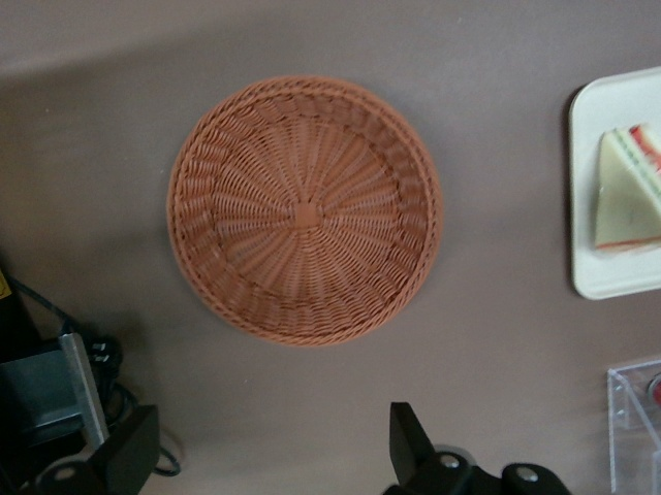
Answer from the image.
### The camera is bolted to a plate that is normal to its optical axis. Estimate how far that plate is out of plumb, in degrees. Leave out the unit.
75

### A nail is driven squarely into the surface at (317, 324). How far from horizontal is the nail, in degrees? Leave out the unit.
40

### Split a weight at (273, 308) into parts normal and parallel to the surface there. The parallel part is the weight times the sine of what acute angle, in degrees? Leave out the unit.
48

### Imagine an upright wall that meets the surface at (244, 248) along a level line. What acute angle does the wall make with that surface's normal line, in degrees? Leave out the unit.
3

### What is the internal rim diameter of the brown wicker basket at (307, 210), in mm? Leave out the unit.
275

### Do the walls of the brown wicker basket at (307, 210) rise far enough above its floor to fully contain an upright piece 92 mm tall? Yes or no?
no

